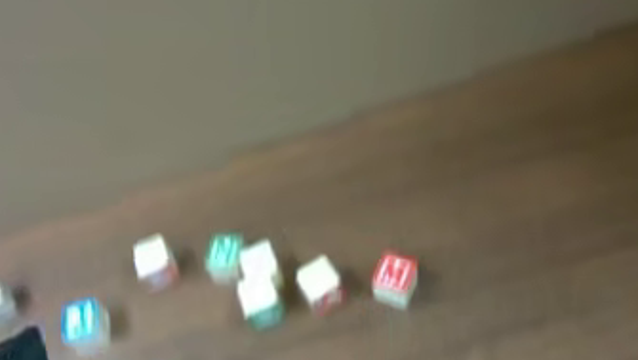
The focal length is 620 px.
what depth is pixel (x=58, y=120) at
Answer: approximately 58.4cm
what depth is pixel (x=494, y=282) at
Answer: approximately 53.4cm
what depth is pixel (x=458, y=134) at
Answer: approximately 63.9cm
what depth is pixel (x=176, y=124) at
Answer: approximately 62.7cm
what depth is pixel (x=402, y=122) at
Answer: approximately 66.4cm
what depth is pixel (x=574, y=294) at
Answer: approximately 51.3cm
